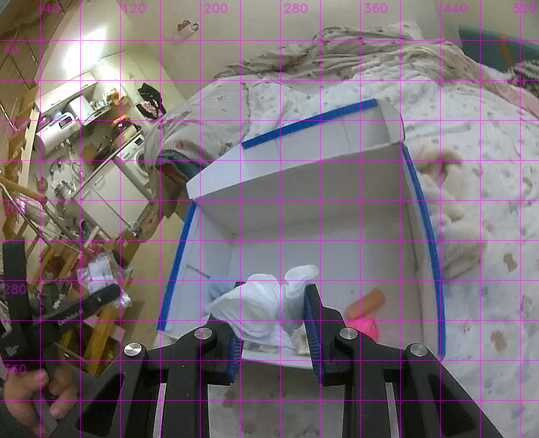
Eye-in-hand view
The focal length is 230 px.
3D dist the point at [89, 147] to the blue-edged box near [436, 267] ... 139.9in
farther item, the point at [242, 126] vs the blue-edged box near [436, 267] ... the point at [242, 126]
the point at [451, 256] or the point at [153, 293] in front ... the point at [451, 256]
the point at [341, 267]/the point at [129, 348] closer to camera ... the point at [129, 348]
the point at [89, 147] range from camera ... 93.1in
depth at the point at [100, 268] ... 9.0in
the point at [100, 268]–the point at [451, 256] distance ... 17.1in
